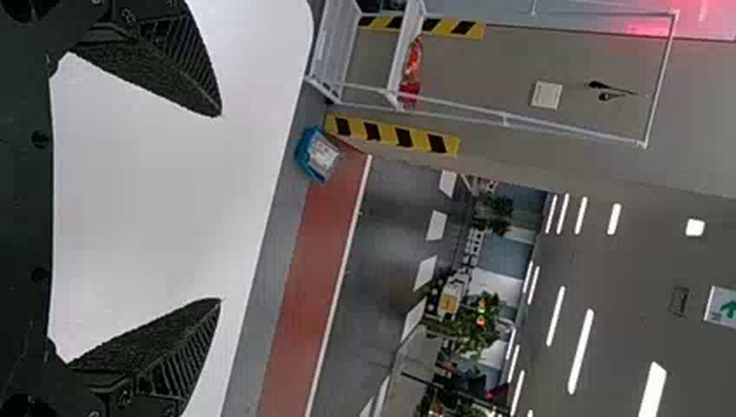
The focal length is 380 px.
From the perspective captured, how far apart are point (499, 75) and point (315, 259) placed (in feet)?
5.340

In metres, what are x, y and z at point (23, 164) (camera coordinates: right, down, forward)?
(-0.091, -0.011, 0.099)

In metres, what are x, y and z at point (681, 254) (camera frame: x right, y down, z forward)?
(2.908, 0.442, 3.455)

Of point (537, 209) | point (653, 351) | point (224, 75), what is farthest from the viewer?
point (537, 209)

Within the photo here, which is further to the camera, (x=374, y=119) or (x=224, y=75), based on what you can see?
(x=374, y=119)

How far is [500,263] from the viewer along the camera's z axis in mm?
14843

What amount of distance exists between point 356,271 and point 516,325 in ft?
36.665

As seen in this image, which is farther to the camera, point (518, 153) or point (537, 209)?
point (537, 209)

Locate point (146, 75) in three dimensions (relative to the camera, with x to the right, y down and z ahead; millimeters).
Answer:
(-106, -63, 178)

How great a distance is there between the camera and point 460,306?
9766 mm

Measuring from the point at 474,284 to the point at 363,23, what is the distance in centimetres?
1419.4

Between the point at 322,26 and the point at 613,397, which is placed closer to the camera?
the point at 322,26

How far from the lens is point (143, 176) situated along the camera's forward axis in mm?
317

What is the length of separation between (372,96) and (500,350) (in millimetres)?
13115

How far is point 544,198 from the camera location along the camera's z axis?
46.865 feet

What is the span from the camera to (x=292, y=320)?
2.505 metres

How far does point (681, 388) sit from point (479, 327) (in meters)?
6.081

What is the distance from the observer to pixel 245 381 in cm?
211.7

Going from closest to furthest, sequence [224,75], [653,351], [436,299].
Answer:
[224,75], [653,351], [436,299]

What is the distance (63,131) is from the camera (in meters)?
0.255

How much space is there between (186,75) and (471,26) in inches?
84.59

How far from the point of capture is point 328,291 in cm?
301.1

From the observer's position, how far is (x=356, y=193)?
10.124 ft
